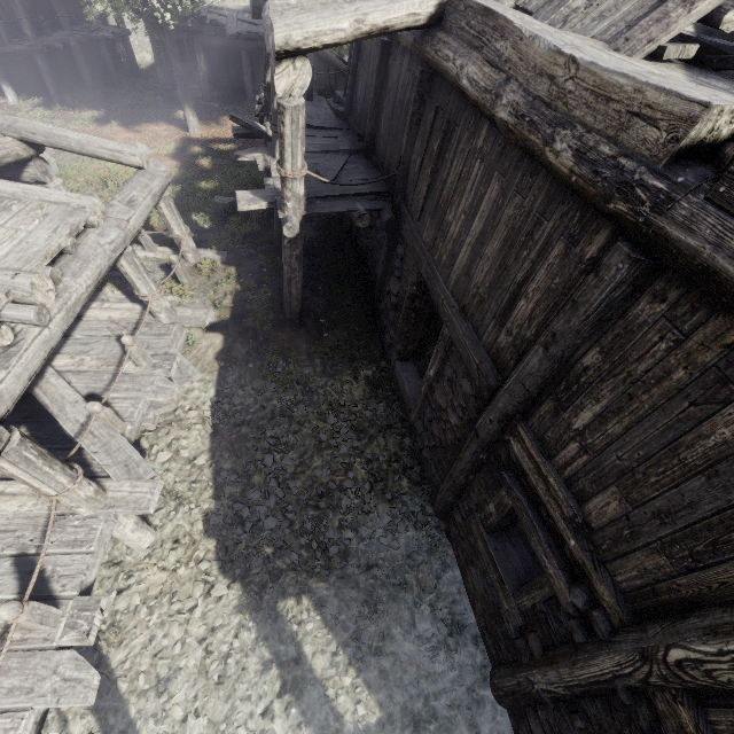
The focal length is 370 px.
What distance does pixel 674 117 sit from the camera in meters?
2.48

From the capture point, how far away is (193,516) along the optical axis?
689cm

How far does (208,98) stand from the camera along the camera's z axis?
20422mm

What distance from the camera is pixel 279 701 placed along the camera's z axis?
220 inches

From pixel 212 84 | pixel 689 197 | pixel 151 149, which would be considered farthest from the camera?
pixel 212 84

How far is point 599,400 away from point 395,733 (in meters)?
5.88

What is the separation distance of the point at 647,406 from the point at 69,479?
6.47m

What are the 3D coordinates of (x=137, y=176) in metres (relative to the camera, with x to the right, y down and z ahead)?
(-4.81, -3.99, 7.68)

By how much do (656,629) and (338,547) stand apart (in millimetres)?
5062

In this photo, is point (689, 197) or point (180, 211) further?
point (180, 211)

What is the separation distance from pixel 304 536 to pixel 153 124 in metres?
20.2

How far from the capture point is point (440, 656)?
6027 mm

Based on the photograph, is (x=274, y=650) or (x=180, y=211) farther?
(x=180, y=211)

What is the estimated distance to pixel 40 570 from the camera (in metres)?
4.83

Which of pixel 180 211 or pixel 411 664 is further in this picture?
pixel 180 211

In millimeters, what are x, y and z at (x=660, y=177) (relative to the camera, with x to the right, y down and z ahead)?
(2063, -1336, 2584)

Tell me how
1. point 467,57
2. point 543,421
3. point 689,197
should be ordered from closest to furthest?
1. point 689,197
2. point 543,421
3. point 467,57

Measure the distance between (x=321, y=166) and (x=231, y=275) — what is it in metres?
3.47

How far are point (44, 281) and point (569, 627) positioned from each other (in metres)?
7.40

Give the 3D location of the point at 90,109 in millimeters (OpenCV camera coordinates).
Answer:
(-14068, -13078, 18641)

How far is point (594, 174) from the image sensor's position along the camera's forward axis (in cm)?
299

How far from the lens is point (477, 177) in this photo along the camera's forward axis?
4.72m

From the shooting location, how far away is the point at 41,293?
4.82 metres
